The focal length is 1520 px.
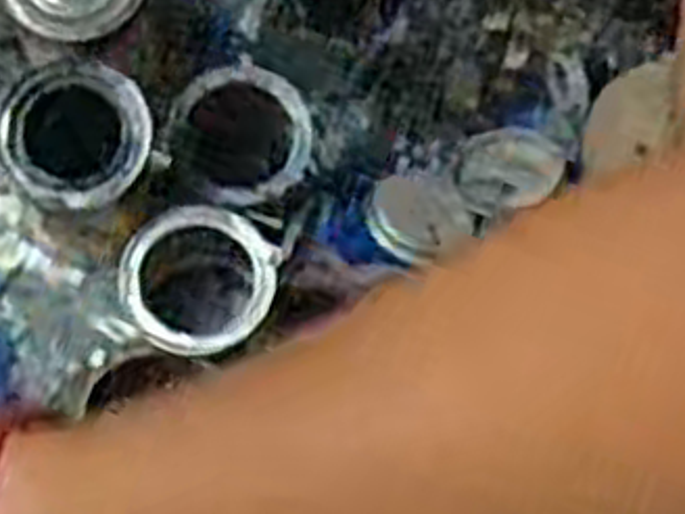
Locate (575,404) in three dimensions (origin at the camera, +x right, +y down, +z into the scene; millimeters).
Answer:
(46, 29, 306)

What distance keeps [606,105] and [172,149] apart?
0.816 feet

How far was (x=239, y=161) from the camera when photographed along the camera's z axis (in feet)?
2.768

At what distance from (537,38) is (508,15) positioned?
0.85 inches

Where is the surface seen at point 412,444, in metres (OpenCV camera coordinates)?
(0.014, 0.038, 0.307)

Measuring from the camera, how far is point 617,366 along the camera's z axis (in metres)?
0.306

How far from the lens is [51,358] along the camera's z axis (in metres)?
0.839

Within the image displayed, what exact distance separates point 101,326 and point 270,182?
0.418 feet

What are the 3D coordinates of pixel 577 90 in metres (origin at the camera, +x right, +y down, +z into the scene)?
(0.135, -0.096, 0.896)

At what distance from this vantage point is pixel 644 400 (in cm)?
30.5

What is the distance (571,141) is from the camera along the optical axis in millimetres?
888

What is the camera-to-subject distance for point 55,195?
724 mm

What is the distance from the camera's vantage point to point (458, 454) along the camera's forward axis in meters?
0.306

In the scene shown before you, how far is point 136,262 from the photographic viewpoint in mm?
756

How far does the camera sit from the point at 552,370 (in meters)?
0.307

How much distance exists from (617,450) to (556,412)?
1.4 cm
